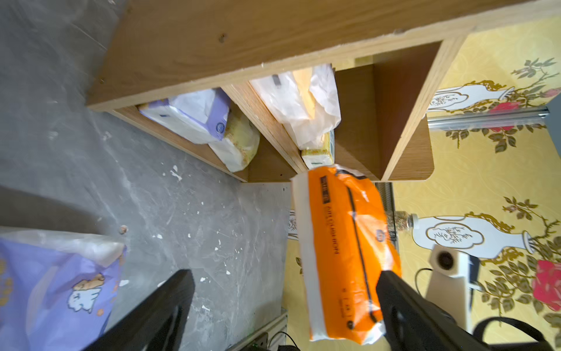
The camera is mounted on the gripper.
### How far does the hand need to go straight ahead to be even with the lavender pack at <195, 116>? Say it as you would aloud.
eighteen centimetres

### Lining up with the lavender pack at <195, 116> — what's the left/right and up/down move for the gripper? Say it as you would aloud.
eleven centimetres to the left; three centimetres up

